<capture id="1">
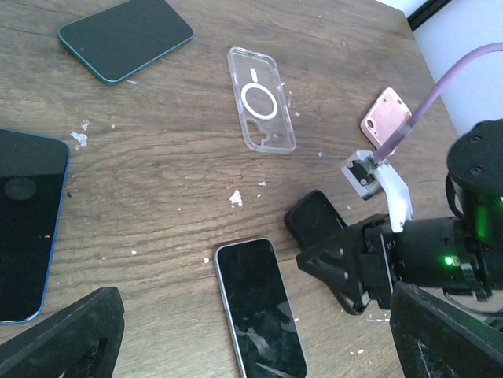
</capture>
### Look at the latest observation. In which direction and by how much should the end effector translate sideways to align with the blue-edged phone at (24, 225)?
left by 6.9 inches

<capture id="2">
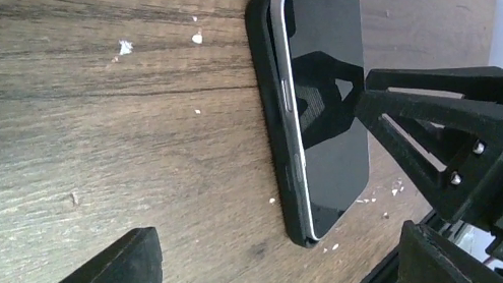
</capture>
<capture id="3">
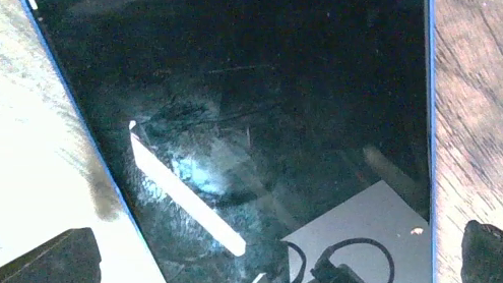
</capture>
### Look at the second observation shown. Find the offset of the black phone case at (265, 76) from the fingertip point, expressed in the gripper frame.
left by 0.2 inches, then up by 0.1 inches, then forward by 4.2 inches

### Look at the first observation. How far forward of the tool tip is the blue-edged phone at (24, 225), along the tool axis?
roughly 5.0 inches

